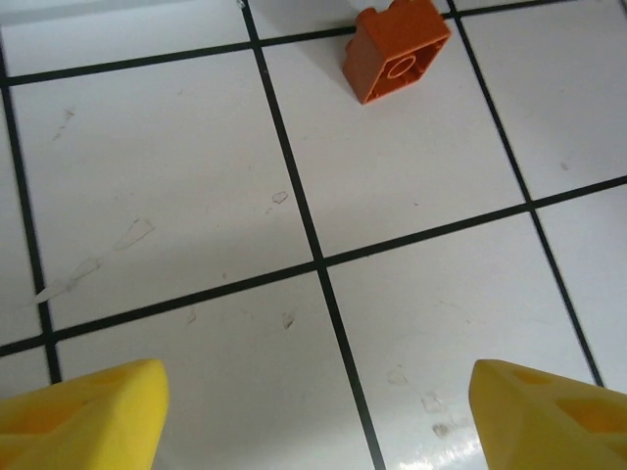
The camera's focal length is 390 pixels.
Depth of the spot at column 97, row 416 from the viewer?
Estimated at 0.066 meters.
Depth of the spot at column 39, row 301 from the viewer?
Estimated at 0.135 meters.
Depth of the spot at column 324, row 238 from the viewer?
Estimated at 0.155 meters.
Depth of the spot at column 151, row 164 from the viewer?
Estimated at 0.151 meters.
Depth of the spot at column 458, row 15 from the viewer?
Estimated at 0.188 meters.
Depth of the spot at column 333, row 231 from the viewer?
Estimated at 0.157 meters.
